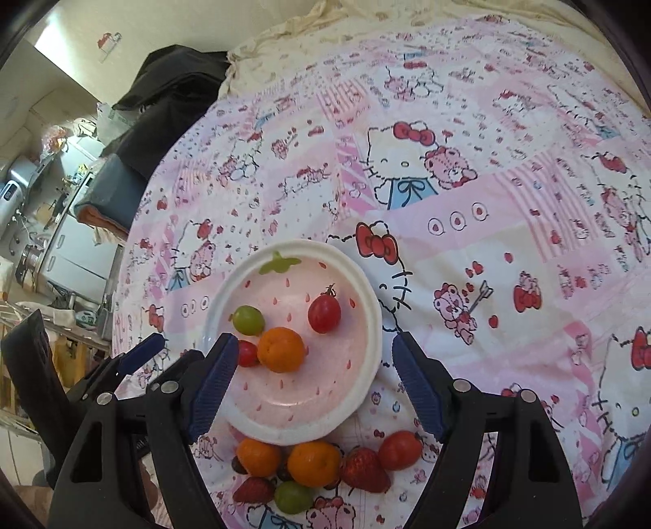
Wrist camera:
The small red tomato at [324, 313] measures 3 centimetres across.
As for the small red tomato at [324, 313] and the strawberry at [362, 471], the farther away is the small red tomato.
